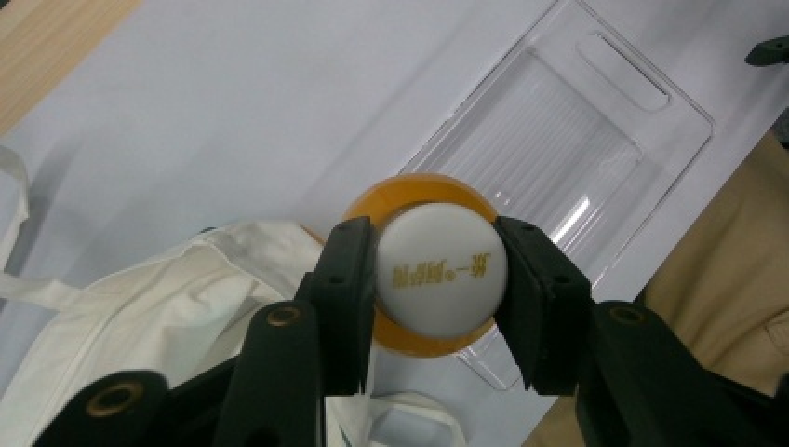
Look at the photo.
The white cap near (441, 256) measures three centimetres across.
The white cap near (441, 256) and the bag near (157, 319) differ in depth, and the closer of them is the white cap.
